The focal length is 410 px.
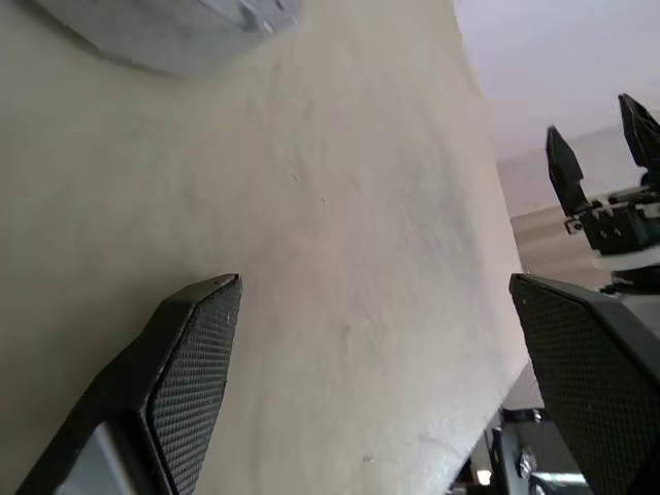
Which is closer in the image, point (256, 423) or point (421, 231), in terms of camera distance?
point (256, 423)

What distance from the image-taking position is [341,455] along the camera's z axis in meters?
0.132

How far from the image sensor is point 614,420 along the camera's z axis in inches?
2.55

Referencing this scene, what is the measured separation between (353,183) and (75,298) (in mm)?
130

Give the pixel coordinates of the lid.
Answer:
(174, 31)

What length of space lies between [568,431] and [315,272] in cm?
8.9

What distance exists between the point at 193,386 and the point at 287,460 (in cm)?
5.4

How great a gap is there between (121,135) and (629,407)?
110 mm

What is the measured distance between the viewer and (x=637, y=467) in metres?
0.060

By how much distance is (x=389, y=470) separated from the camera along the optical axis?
0.151 meters

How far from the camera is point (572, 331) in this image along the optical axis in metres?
0.077

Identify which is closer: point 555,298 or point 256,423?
point 555,298

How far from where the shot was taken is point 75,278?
79 mm

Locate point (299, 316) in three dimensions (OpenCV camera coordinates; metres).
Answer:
(-0.011, 0.022, 0.132)

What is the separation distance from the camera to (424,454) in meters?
0.178

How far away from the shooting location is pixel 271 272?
0.126 metres

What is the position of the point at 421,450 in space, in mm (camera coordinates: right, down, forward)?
(38, 87, 176)
